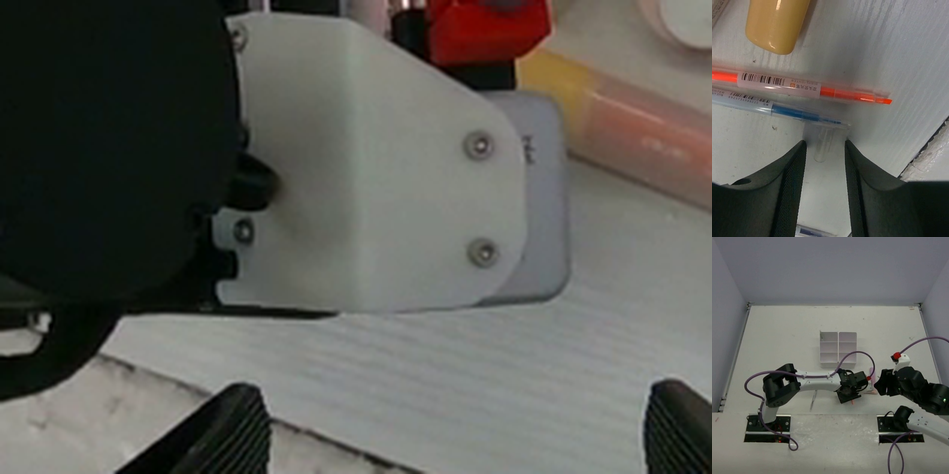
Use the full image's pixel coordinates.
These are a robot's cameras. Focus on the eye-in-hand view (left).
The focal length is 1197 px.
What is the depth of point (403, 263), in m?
0.22
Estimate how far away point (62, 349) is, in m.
0.17
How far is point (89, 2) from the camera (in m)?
0.16
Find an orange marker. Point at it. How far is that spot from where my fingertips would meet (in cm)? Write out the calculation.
Where the fingertips would meet: at (454, 385), depth ~ 14.9 cm
Orange marker: at (685, 148), depth ~ 32.1 cm
Ahead = object depth - fingertip depth = 32.1 - 14.9 = 17.2 cm
Right of the fingertips ~ 6.0 cm
Down from the fingertips ~ -4.3 cm
Distance = sqrt(ahead**2 + right**2 + down**2) = sqrt(17.2**2 + 6.0**2 + (-4.3)**2) = 18.7 cm
